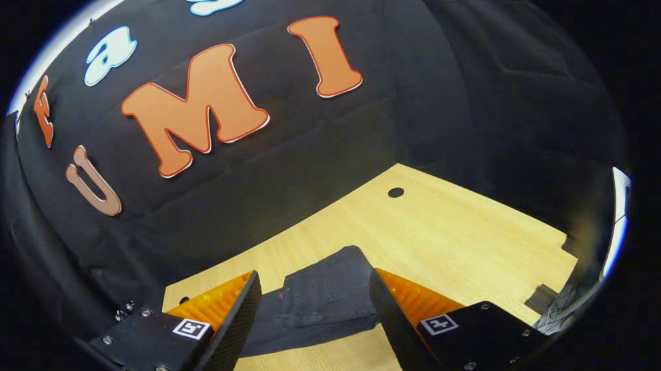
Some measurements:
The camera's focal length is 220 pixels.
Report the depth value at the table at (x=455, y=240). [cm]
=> About 44.5 cm.
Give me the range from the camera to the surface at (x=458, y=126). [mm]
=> Maybe 853 mm.
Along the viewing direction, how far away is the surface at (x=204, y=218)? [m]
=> It's about 0.572 m away.
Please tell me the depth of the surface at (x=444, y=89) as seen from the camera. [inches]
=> Depth: 29.6 in.
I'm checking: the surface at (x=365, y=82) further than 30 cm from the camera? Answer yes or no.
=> Yes
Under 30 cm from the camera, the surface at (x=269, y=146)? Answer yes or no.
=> No
